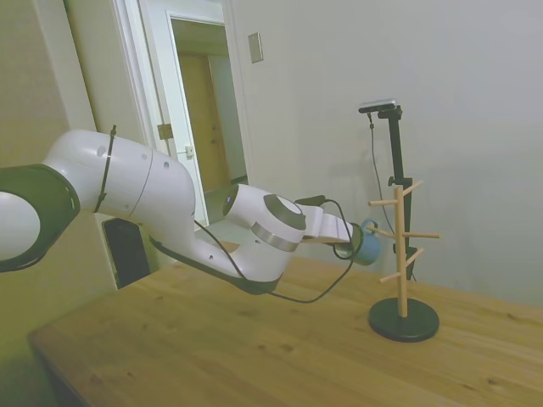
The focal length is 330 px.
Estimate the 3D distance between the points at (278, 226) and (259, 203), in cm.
5.9
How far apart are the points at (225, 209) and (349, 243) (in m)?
0.342
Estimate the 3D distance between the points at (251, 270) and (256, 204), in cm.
12.5
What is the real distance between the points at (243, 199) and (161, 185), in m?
0.158
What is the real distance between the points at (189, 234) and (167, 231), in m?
0.103
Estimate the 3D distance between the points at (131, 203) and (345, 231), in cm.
41.3
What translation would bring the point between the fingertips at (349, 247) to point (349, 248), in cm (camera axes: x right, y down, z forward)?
0.0, 0.1, -1.0
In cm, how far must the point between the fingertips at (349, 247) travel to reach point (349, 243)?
1.3
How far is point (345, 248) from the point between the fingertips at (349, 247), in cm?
2.6
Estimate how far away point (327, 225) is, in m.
0.673
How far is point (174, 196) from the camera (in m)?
0.549
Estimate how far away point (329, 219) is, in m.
0.676
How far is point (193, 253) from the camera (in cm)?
66.8
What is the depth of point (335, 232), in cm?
67.2
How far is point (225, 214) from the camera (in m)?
0.641
